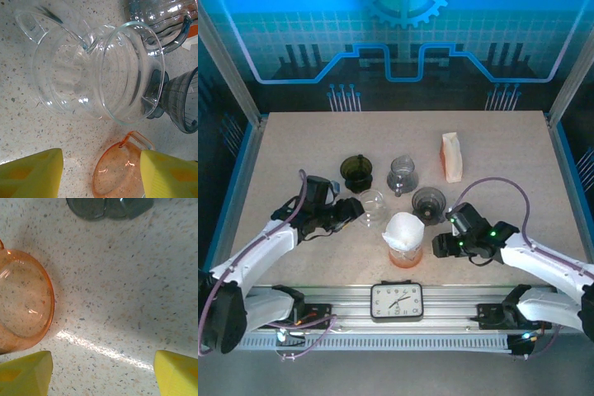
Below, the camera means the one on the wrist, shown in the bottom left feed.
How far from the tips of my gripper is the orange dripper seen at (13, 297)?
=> About 129 millimetres
